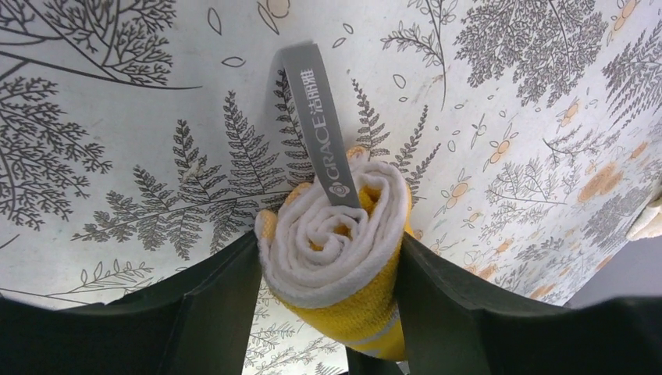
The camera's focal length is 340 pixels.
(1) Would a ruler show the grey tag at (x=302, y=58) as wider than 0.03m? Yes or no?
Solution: No
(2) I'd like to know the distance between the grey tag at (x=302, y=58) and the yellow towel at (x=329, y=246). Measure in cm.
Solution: About 6.5cm
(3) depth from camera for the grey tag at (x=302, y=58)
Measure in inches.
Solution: About 4.3in
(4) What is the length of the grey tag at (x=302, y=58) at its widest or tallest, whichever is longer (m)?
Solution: About 0.058m
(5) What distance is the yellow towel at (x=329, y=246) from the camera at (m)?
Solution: About 0.122m
